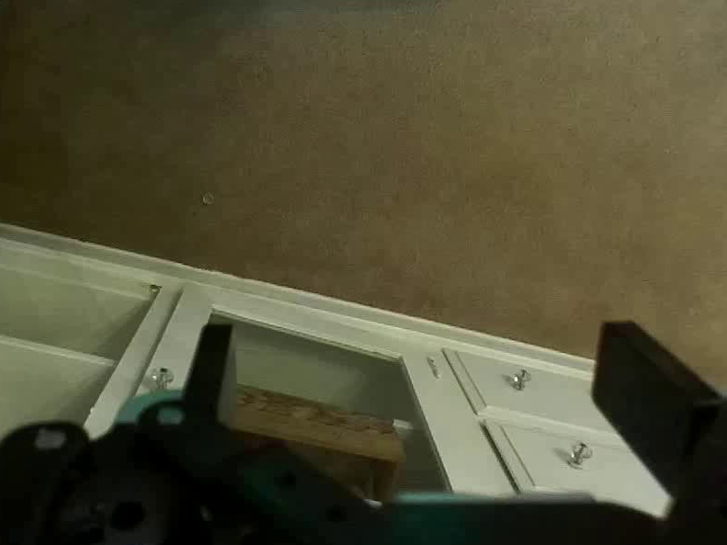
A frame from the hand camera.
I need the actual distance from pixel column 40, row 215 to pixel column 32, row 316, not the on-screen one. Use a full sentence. The actual distance between pixel column 40, row 215 and pixel column 32, row 316 is close to 23.6 cm.
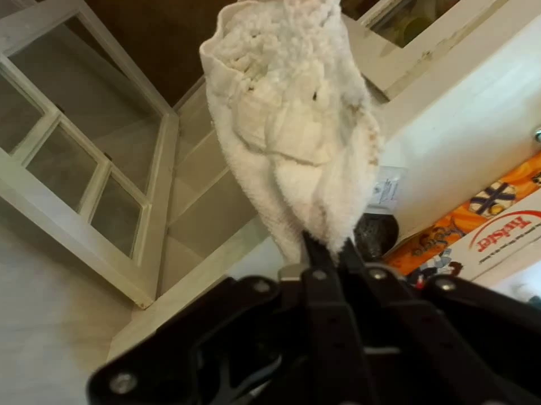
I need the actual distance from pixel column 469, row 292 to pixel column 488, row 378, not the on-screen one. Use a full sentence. The actual distance between pixel column 469, row 292 and pixel column 488, row 378 is close to 4.5 cm.
